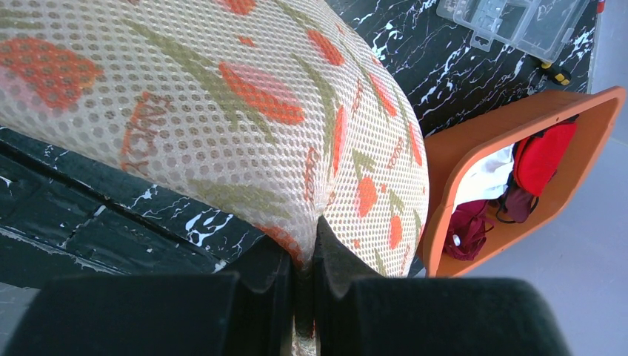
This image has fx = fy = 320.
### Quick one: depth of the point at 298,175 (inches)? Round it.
About 4 in.

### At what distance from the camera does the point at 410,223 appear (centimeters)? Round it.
About 21 cm.

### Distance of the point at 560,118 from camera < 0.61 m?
Yep.

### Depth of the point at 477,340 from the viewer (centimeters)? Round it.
About 3 cm.

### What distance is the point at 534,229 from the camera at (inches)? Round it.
About 25 in.

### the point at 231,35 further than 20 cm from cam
Nope.

